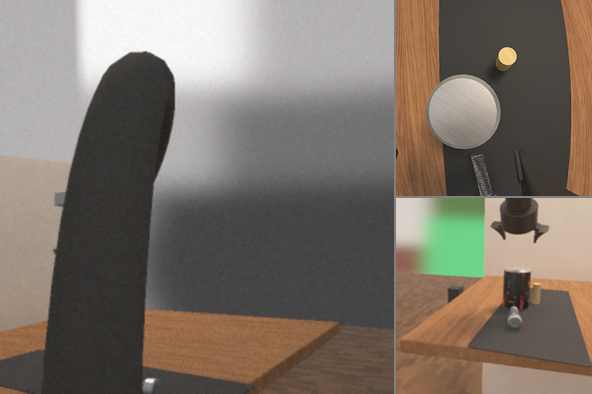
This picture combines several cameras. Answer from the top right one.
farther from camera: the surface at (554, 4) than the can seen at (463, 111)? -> Yes
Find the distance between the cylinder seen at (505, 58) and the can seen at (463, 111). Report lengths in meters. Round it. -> About 0.09 m, straight-line.
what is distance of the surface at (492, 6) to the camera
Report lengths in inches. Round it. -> About 11 in from the camera.
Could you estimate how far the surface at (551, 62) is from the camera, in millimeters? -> The surface at (551, 62) sits about 297 mm away.
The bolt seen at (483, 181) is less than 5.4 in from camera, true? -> No
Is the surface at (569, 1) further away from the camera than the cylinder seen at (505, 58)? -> Yes
